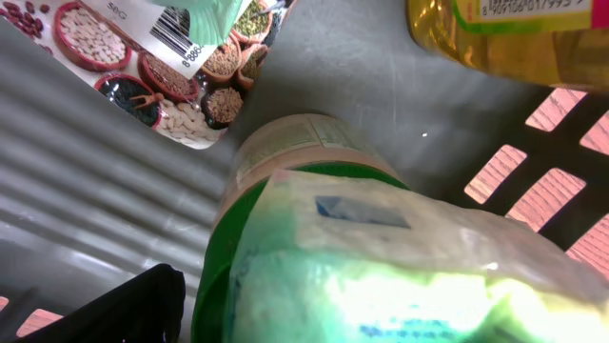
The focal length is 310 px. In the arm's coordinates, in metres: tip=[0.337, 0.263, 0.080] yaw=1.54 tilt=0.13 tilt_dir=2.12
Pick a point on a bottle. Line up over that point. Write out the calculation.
Bottle: pixel (534, 41)
Where the gripper would land: (290, 196)
Error right in the picture ≈ 0.054 m
Error up in the picture ≈ 0.069 m
Picture right, in the arm's axes = (cos(yaw), sin(yaw)) = (cos(1.54), sin(1.54)) = (0.031, 1.000)
Picture up, in the arm's axes = (-sin(yaw), cos(yaw)) = (-1.000, 0.031)
Move = error right × picture right + error up × picture up = 0.054 × (0.031, 1.000) + 0.069 × (-1.000, 0.031) = (-0.067, 0.056) m
New position = tip + move = (0.337, 0.263) + (-0.067, 0.056) = (0.270, 0.319) m
Distance to move = √((-0.067)² + 0.056²) = 0.087 m
Lined up to begin with (within 0.02 m)? 0.087 ≥ 0.02, so no
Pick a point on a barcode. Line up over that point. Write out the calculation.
Barcode: pixel (169, 29)
Where the gripper would land: (290, 196)
Error right in the picture ≈ -0.037 m
Error up in the picture ≈ 0.072 m
Picture right, in the arm's axes = (cos(yaw), sin(yaw)) = (cos(1.54), sin(1.54)) = (0.031, 1.000)
Picture up, in the arm's axes = (-sin(yaw), cos(yaw)) = (-1.000, 0.031)
Move = error right × picture right + error up × picture up = -0.037 × (0.031, 1.000) + 0.072 × (-1.000, 0.031) = (-0.073, -0.035) m
New position = tip + move = (0.337, 0.263) + (-0.073, -0.035) = (0.264, 0.228) m
Distance to move = √((-0.073)² + (-0.035)²) = 0.081 m
Lined up to begin with (within 0.02 m)? 0.081 ≥ 0.02, so no
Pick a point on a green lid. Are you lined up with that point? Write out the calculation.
Green lid: pixel (207, 315)
Where the gripper would land: (290, 196)
Error right in the picture ≈ -0.022 m
Error up in the picture ≈ 0.016 m, ignoring height (the point only appears below the landing spot because of the viewpoint)
Picture right, in the arm's axes = (cos(yaw), sin(yaw)) = (cos(1.54), sin(1.54)) = (0.031, 1.000)
Picture up, in the arm's axes = (-sin(yaw), cos(yaw)) = (-1.000, 0.031)
Move = error right × picture right + error up × picture up = -0.022 × (0.031, 1.000) + 0.016 × (-1.000, 0.031) = (-0.017, -0.022) m
New position = tip + move = (0.337, 0.263) + (-0.017, -0.022) = (0.320, 0.241) m
Distance to move = √((-0.017)² + (-0.022)²) = 0.028 m
Lined up (within 0.02 m)? 0.028 ≥ 0.02, so no
